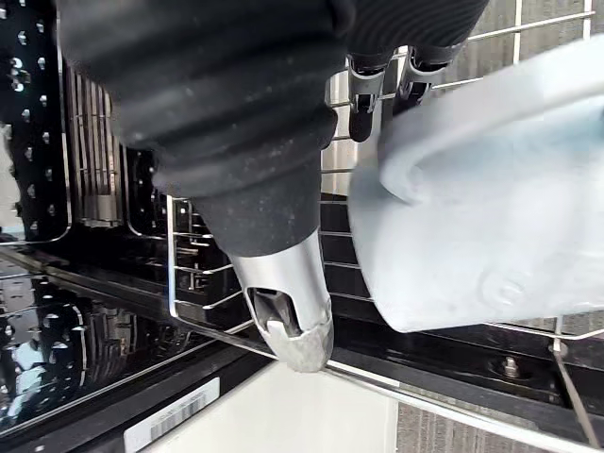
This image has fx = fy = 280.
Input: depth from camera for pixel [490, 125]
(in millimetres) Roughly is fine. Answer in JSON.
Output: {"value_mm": 68}
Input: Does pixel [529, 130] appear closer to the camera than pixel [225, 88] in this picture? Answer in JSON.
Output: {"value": false}
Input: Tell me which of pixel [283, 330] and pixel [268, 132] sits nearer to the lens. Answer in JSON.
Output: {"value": "pixel [268, 132]"}
